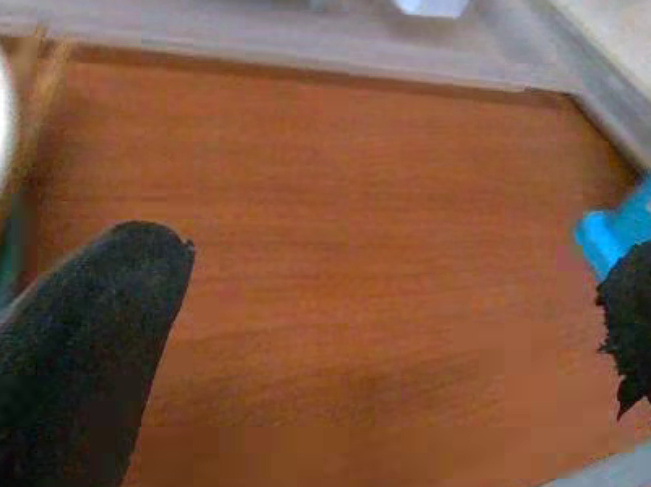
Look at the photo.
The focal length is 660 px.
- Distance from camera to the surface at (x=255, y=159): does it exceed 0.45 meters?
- nope
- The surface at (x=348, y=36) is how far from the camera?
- 0.36 meters
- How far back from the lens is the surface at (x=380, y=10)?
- 0.40 meters
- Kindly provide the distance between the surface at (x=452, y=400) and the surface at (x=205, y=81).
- 0.18 meters
